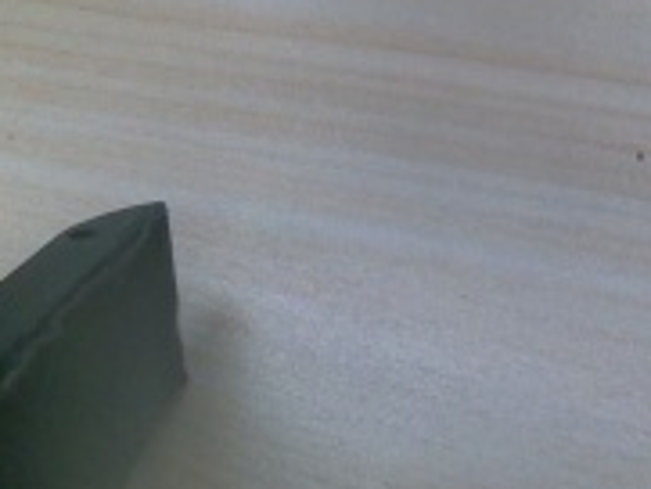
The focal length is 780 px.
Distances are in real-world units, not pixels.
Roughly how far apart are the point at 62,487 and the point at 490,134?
2.96 inches

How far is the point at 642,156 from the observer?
0.112 m

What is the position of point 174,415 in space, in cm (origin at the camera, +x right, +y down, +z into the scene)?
(-1.9, 2.2, 10.4)

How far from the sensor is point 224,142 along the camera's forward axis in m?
0.121

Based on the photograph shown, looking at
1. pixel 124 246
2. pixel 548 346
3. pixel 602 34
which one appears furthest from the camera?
pixel 602 34

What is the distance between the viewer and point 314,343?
106 millimetres

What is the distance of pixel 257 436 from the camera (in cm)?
10.2

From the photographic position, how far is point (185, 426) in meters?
0.104

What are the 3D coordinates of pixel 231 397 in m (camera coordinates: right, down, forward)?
(-0.011, 0.019, 0.105)

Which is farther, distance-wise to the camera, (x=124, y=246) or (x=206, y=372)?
(x=206, y=372)

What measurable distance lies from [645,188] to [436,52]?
0.040 metres

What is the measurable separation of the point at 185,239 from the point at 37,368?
0.165ft

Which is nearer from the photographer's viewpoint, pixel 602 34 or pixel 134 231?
pixel 134 231

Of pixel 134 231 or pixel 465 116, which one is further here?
pixel 465 116

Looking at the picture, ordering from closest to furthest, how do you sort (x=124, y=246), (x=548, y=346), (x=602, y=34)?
(x=124, y=246) → (x=548, y=346) → (x=602, y=34)

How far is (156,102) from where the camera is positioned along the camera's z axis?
126 mm

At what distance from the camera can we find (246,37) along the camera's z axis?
13.0 cm

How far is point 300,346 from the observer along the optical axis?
0.106 metres

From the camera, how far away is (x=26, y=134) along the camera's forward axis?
12.6 cm

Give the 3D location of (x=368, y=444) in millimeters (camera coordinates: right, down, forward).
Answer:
(6, 25, 100)

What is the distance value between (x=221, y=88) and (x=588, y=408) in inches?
2.88

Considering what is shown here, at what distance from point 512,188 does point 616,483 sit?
0.140 feet

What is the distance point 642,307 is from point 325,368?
0.142 feet
